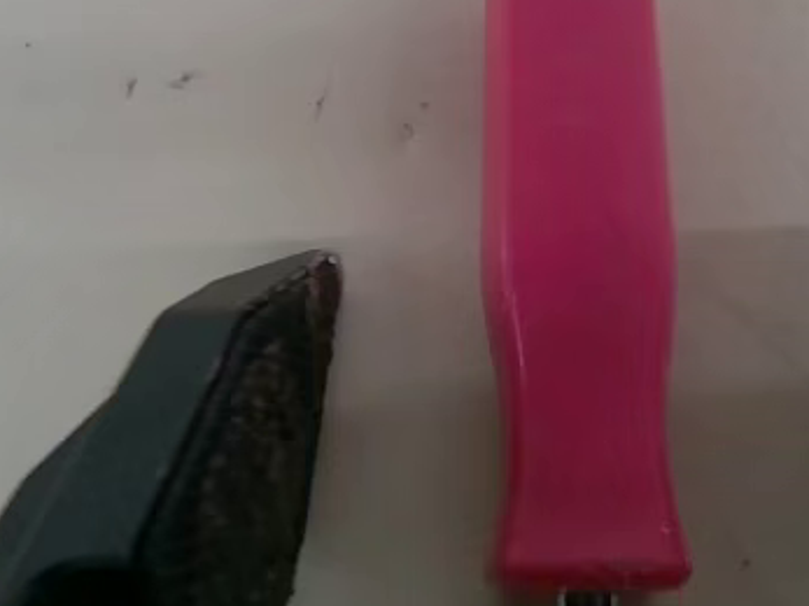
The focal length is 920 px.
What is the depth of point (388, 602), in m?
0.088
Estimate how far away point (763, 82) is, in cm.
11.7
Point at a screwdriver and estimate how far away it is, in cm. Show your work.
Position in the image: (579, 227)
Endpoints: (487, 298), (673, 291)
Apparent size = √((673 − 487)² + (298 − 291)²) = 186 px
True size ≈ 1.8 cm
Depth = focal length × true size / apparent size = 920 × 1.8 / 186 = 8.9 cm
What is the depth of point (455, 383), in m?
0.099
